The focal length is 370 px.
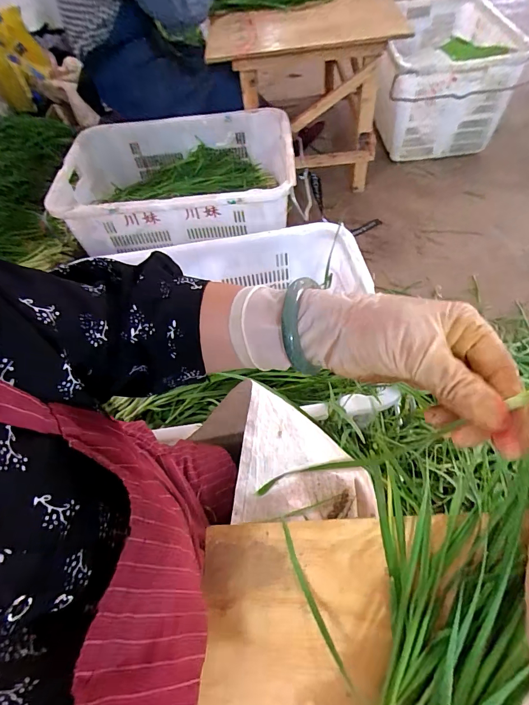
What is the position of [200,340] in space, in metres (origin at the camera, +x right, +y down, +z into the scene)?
(-0.052, -0.010, 0.304)

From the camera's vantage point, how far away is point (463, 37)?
181.8 centimetres

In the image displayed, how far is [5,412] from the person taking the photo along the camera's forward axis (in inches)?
8.27

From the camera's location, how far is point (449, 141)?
1.581m

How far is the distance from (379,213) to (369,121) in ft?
1.058

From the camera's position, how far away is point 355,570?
0.351 metres

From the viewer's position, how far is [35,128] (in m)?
1.508

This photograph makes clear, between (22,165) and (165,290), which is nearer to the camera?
(165,290)

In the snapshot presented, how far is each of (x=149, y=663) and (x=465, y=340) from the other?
251 millimetres

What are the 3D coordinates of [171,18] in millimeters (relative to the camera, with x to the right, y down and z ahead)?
(-273, -981, 1091)

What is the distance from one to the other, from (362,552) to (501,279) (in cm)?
122.1

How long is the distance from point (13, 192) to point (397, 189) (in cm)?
143.2

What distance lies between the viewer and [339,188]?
4.979ft

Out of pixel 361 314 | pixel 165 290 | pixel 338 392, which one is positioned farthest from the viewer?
pixel 338 392

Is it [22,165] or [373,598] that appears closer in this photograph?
[373,598]

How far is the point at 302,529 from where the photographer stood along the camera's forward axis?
1.234ft

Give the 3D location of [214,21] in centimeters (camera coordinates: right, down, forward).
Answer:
(-16.9, -112.7, 126.2)

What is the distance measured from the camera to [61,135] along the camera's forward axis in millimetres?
1493

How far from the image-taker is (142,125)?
120.0 cm

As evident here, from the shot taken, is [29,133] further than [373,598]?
Yes

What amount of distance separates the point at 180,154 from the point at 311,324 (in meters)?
1.238

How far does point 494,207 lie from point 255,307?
1.482 meters

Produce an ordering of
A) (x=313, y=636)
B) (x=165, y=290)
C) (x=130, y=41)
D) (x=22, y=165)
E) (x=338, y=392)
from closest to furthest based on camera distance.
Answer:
1. (x=165, y=290)
2. (x=313, y=636)
3. (x=338, y=392)
4. (x=130, y=41)
5. (x=22, y=165)
